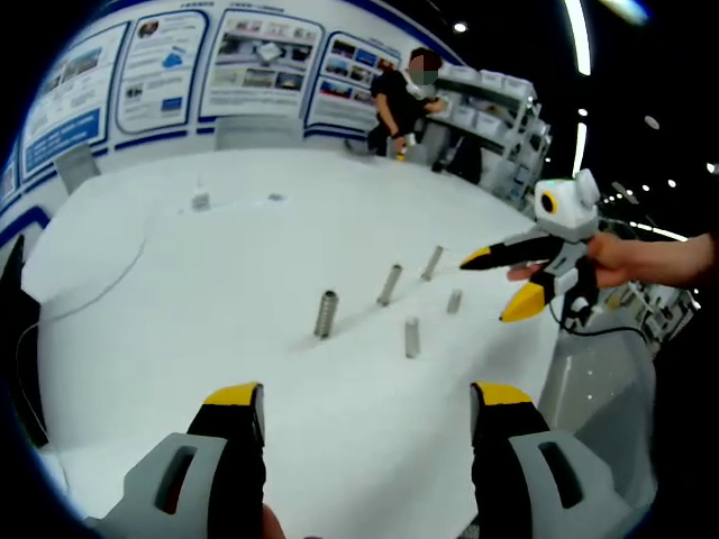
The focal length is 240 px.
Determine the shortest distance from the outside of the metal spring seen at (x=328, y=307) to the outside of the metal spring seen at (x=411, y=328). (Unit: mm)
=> 85
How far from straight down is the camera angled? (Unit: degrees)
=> 55
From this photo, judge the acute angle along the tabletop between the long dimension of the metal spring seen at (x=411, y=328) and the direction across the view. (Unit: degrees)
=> 84
